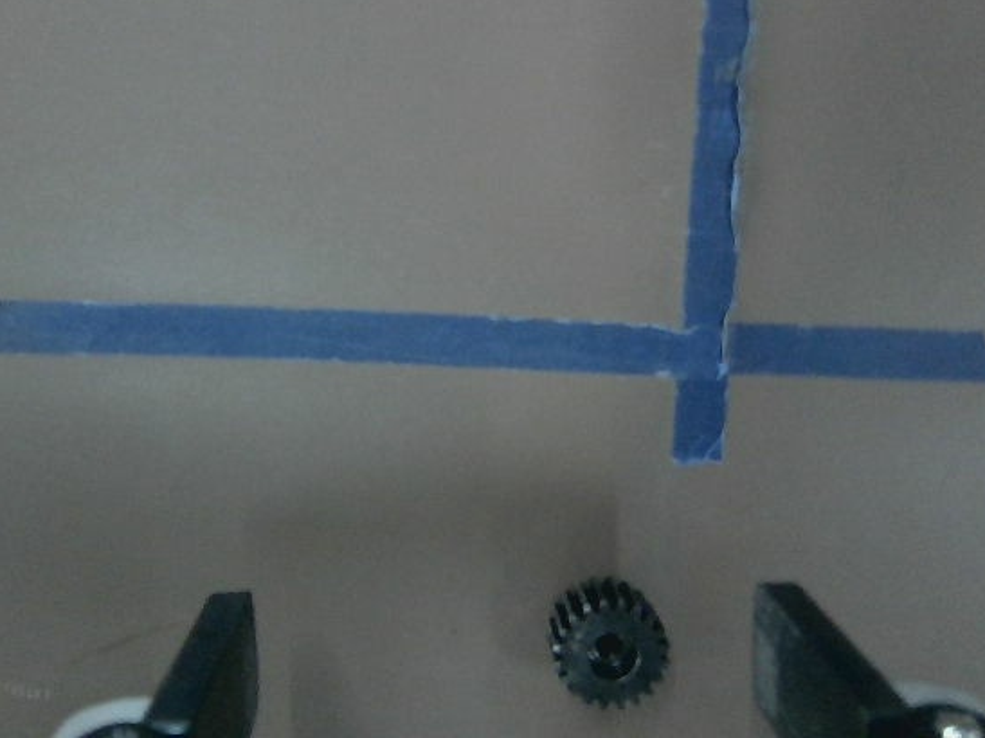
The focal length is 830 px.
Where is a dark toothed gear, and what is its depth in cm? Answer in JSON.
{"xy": [605, 634], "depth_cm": 15.9}
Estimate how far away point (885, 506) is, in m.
0.16
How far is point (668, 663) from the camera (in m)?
0.17
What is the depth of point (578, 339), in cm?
16.0
